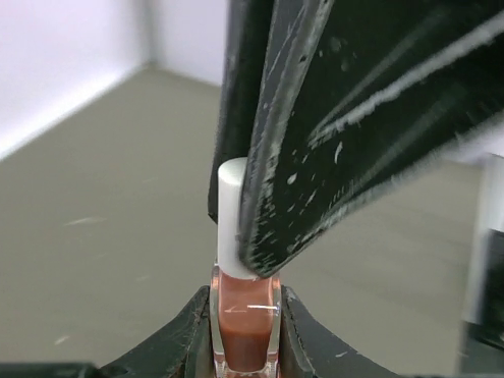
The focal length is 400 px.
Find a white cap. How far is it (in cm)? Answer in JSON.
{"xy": [231, 172], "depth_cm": 10.0}
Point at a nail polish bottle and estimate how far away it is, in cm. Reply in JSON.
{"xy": [244, 300], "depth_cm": 11.2}
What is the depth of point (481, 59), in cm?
9.0
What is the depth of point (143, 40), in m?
0.858
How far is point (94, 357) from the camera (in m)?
0.421
